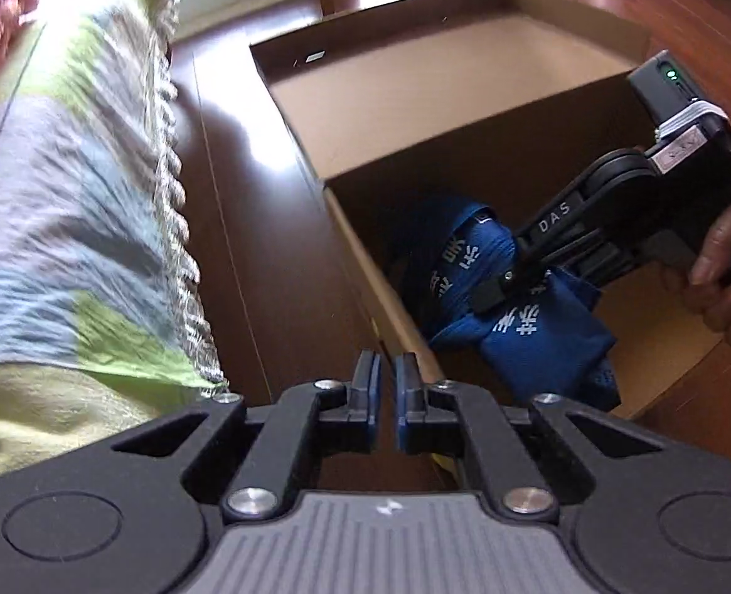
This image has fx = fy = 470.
Point 235,221 has a depth from the camera of 27.3 in.
Point 28,421 is at a depth of 6.4 in.
The camera depth at point 151,459 is 2.9 in.
Relative to the camera, point 66,64 sits at a depth of 11.8 in.
The distance between the lens and point 61,110 is 10.9 in.
The depth of point 187,347 is 14.4 in.
From where the picture was taken, point 420,151 is about 13.1 in away.
The actual distance between point 187,347 and point 420,151 is close to 9.5 in.
